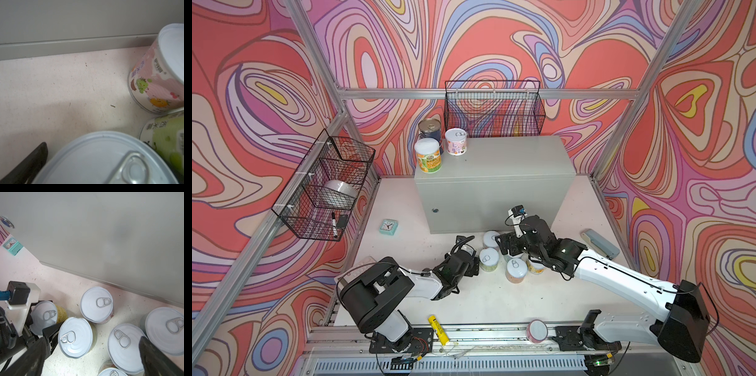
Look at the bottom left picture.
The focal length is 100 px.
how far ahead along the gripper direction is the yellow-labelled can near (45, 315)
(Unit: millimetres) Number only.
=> 127
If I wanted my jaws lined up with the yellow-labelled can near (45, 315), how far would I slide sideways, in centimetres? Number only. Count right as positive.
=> -11
